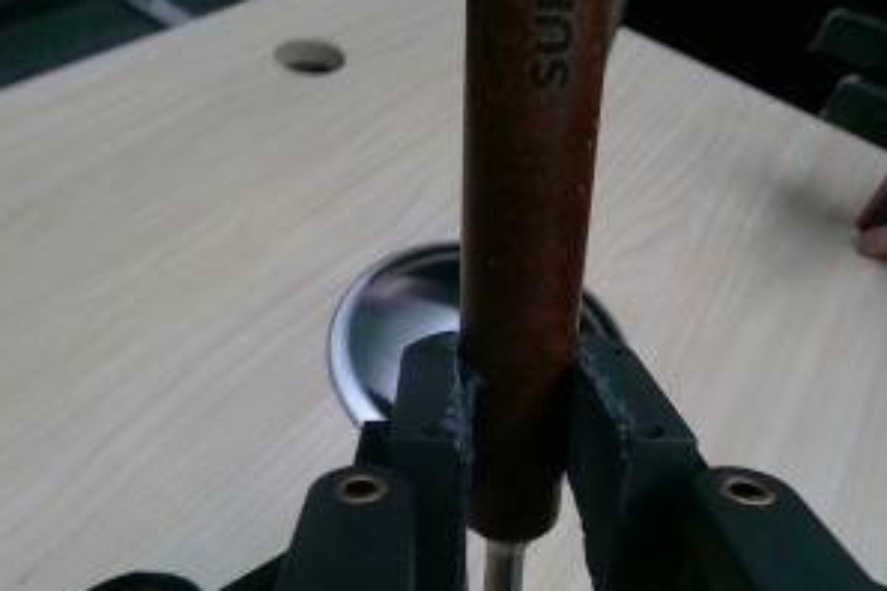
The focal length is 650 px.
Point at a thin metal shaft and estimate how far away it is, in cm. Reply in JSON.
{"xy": [503, 568], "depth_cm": 10.9}
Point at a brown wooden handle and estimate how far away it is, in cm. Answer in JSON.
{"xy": [539, 28], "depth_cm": 7.5}
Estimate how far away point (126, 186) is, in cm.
34.4
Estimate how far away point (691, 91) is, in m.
0.51
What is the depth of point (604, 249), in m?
0.38
